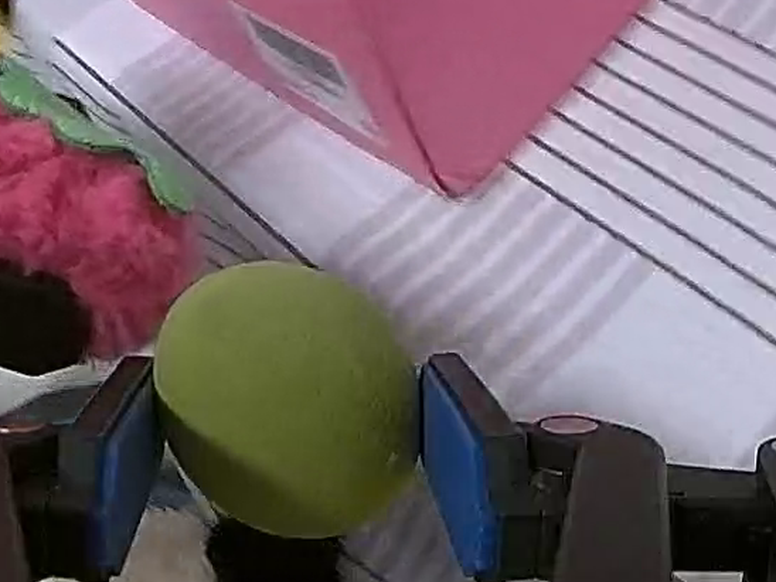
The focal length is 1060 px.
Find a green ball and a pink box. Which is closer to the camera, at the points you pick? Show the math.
Green ball: at (289, 394), depth ≈ 13.1 cm
Pink box: at (431, 12), depth ≈ 25.1 cm
Compare the depths: 13.1 < 25.1
Answer: green ball
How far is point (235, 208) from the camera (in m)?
0.33
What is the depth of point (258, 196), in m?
0.33
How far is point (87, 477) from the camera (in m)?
0.10
